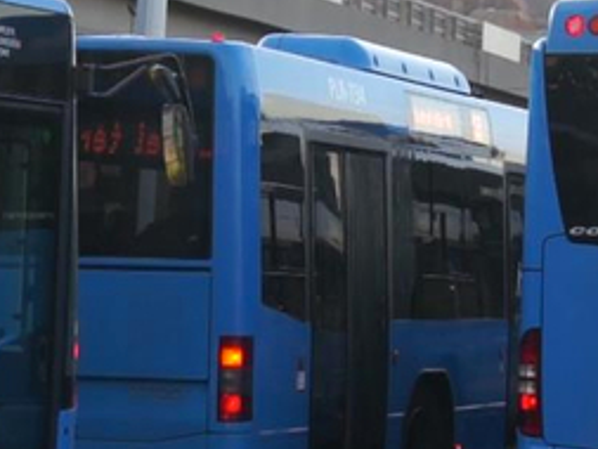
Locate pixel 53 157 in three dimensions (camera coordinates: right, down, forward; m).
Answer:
(-1.23, -0.34, 11.43)

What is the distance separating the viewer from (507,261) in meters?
17.7

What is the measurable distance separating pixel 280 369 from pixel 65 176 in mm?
2721

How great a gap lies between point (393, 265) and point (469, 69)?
36189 mm

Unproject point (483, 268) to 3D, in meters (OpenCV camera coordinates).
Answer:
(1.40, 0.33, 17.24)

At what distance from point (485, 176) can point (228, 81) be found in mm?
4496

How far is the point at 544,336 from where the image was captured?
12568mm

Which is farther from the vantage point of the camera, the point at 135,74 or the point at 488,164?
the point at 488,164

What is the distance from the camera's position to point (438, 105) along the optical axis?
16838 mm

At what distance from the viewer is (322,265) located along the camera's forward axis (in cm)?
1444

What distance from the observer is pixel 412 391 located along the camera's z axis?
15.9 meters

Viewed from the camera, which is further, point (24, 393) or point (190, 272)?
point (190, 272)

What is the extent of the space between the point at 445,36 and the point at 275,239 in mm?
36139

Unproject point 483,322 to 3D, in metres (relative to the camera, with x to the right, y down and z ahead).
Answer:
(1.39, 0.74, 17.14)

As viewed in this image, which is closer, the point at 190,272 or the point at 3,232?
the point at 3,232

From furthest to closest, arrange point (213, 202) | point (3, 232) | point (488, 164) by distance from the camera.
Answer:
point (488, 164) → point (213, 202) → point (3, 232)

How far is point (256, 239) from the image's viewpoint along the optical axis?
44.3ft

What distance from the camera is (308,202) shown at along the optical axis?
46.9 feet

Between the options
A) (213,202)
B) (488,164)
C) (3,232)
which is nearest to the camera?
(3,232)

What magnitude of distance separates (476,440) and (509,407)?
796 mm

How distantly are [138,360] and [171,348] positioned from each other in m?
0.22

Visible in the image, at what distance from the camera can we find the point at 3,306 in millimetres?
11141

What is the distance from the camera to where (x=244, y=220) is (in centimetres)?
1342
